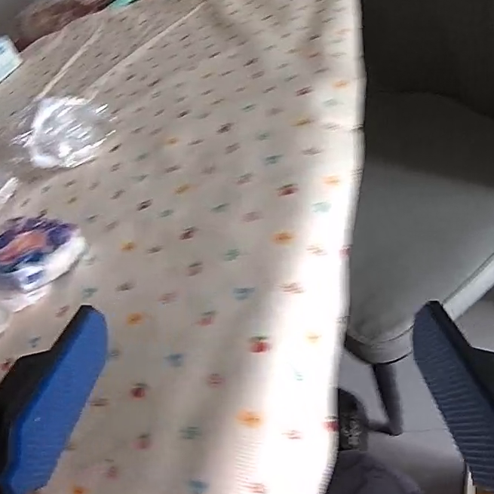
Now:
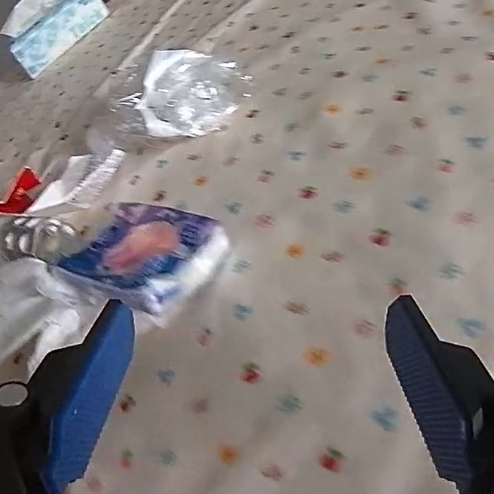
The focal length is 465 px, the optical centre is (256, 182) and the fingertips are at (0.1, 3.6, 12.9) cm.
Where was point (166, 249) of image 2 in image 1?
[38, 247]
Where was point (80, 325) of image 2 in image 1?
out of view
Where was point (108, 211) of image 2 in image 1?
[1, 225]
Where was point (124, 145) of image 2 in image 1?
[17, 175]
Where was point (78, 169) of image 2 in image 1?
out of view
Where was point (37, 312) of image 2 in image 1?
out of view
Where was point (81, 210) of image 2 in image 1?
out of view
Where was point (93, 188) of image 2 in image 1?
out of view
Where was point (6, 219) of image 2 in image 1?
out of view
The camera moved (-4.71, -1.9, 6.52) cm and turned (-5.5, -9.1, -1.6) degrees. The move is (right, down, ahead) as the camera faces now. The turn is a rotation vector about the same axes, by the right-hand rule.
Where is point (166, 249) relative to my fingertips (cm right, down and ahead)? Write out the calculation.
In image 1: (38, 247)
Lens distortion: too large to triangulate
Depth ≈ 20.1 cm
Right of the camera = (x − centre x) × depth ÷ focal length = (166 − 256) × 20.1 ÷ 465 = -3.9 cm
Down from the camera = (y − centre y) × depth ÷ focal length = (249 − 182) × 20.1 ÷ 465 = 2.9 cm
From the fingertips = (right, down, depth) − fingertips = (-3.9, 2.9, 20.1) − (0.1, 3.6, 12.9) = (-4.0, -0.7, 7.2) cm
Between the fingers? no
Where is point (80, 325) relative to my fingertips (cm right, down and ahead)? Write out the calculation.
In image 1: out of view, so can't triangulate
Depth ≈ 19.7 cm
Right of the camera ≈ -8.2 cm
Down from the camera ≈ 6.6 cm
From the fingertips = (right, down, depth) − fingertips = (-8.2, 6.6, 19.7) − (0.1, 3.6, 12.9) = (-8.3, 3.0, 6.8) cm
Between the fingers? no
